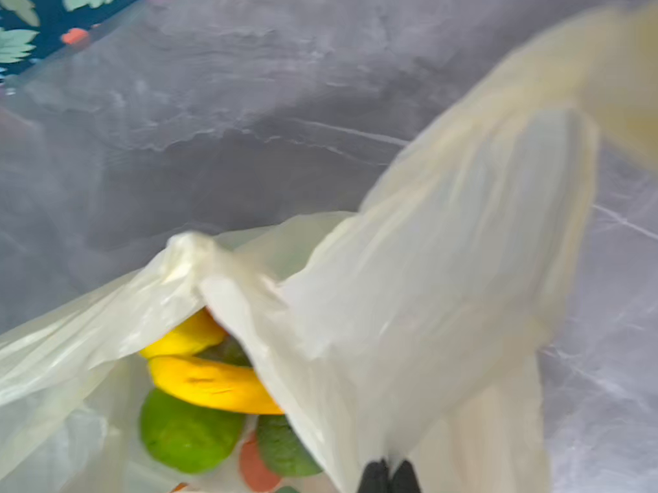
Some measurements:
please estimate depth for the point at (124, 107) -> The camera is 48.0 cm from the point at (124, 107).
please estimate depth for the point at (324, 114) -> The camera is 36.7 cm from the point at (324, 114).
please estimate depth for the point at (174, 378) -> The camera is 28.0 cm from the point at (174, 378).
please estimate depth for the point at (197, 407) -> The camera is 31.1 cm from the point at (197, 407).
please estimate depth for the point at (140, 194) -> The camera is 45.6 cm from the point at (140, 194).
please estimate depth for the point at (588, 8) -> The camera is 27.7 cm from the point at (588, 8).
